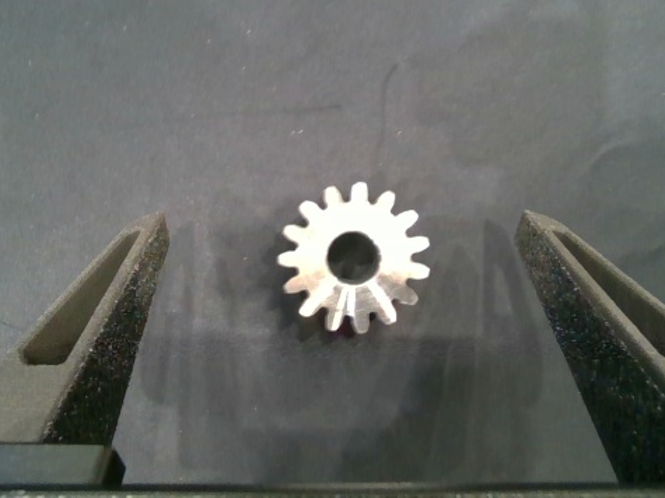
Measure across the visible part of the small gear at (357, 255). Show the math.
Actual size ≈ 3.7 cm
Endpoints: (289, 278), (416, 236)
Size in the image = √((416 - 289)² + (278 - 236)²) = 134 px
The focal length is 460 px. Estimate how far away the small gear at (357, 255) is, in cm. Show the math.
Depth = focal length × actual size / size in the image = 460 × 3.7 / 134 = 12.7 cm
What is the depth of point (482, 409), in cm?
15.2
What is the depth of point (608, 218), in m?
0.149
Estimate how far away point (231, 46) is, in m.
0.157
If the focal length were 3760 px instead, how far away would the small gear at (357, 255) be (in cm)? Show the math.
Depth = focal length × actual size / size in the image = 3760 × 3.7 / 134 = 103.8 cm
